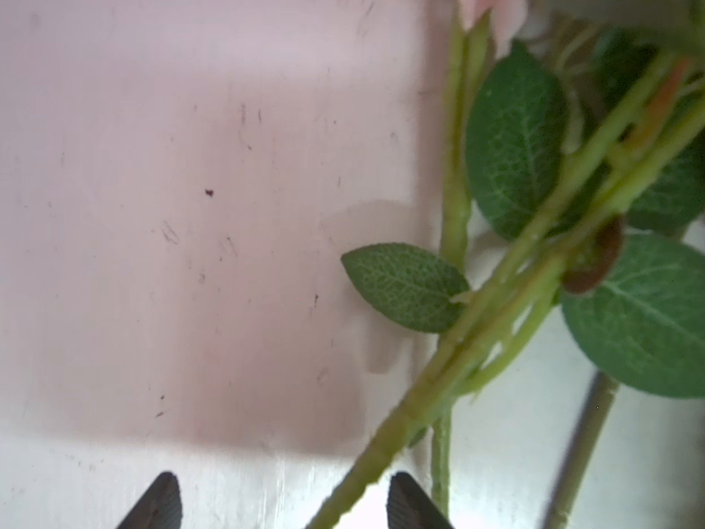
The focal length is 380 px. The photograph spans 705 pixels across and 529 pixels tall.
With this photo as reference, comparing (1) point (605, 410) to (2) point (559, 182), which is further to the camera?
(1) point (605, 410)

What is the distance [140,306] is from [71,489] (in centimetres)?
5.9

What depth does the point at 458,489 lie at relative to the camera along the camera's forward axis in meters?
0.12

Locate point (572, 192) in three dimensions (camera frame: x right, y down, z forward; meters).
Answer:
(0.047, -0.014, 0.094)

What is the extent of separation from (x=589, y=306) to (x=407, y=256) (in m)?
0.04

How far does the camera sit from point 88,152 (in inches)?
3.91

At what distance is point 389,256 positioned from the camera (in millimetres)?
102

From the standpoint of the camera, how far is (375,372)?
0.11m

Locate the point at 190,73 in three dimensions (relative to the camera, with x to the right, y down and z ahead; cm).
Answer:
(-4.6, -5.0, 10.2)

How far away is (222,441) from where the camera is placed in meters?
0.11

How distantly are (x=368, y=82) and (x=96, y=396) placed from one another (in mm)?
117

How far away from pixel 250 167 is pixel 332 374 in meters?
0.06

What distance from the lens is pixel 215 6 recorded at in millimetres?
102

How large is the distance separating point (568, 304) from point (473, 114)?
4.6 cm

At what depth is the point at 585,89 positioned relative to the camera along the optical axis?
96mm

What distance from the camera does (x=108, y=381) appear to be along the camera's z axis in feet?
0.33

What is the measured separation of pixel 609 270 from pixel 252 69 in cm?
9.7

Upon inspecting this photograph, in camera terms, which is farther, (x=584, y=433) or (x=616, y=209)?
(x=584, y=433)

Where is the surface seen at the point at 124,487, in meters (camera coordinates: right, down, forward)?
(-0.071, 0.065, 0.103)

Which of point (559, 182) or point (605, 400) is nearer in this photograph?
point (559, 182)

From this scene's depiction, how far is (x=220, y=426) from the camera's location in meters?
0.11
